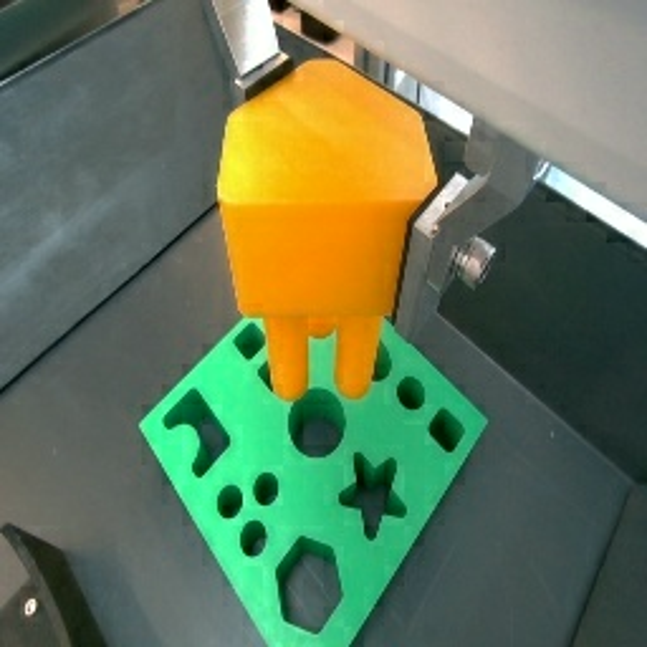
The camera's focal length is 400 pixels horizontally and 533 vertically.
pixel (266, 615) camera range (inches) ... 11.6
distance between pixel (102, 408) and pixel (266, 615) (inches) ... 10.1
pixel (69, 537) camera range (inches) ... 14.6
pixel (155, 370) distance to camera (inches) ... 17.6
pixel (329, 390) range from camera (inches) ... 14.7
